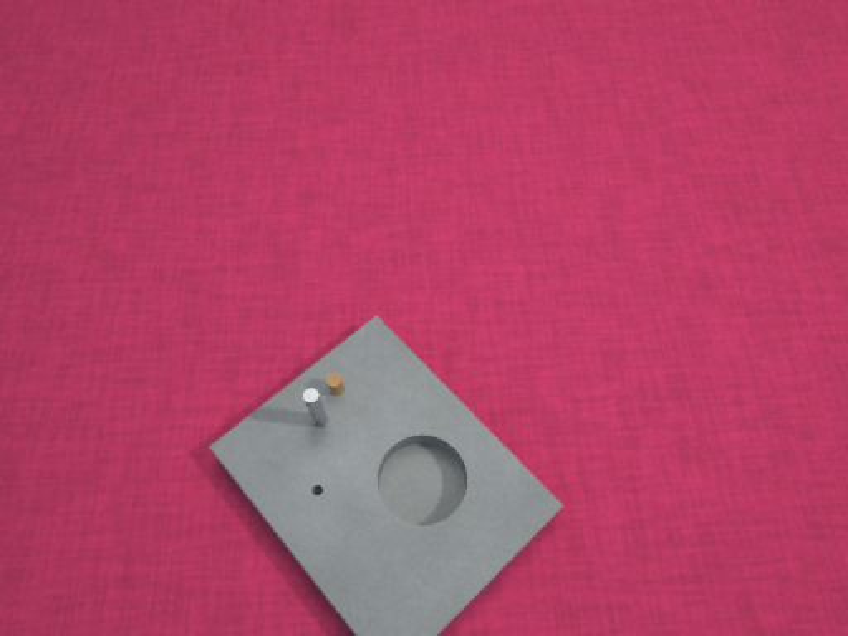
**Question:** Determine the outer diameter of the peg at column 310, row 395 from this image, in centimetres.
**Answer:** 0.6 cm.

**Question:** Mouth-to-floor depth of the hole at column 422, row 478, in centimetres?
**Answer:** 1.2 cm.

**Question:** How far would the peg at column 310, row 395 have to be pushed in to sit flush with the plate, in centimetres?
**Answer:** 3.0 cm.

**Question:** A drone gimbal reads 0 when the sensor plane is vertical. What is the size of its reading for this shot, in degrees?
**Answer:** 63 deg.

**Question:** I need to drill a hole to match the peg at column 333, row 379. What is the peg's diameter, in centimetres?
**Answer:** 0.6 cm.

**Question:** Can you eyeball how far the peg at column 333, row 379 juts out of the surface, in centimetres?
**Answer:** 1.1 cm.

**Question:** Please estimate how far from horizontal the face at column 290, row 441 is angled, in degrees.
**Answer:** 0 deg.

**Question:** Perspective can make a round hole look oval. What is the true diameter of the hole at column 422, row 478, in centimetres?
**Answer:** 3.5 cm.

